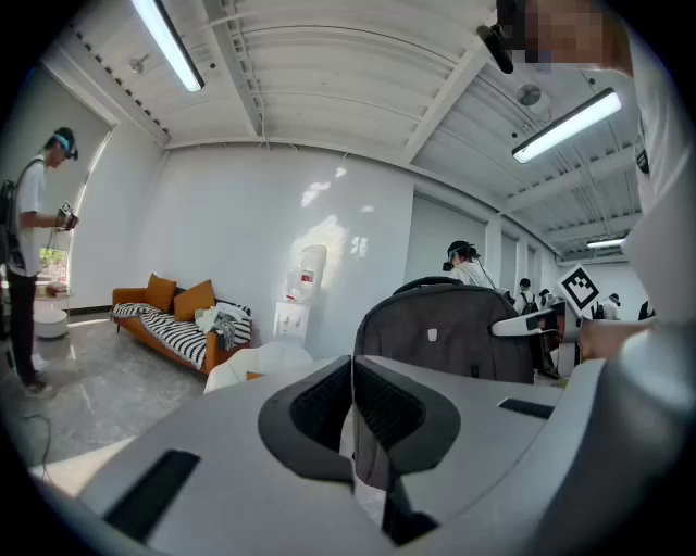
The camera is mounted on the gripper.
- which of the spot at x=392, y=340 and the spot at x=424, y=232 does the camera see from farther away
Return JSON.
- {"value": "spot at x=424, y=232"}
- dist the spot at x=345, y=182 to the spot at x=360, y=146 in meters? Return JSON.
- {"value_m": 0.54}
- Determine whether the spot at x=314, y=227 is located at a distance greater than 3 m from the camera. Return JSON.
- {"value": false}
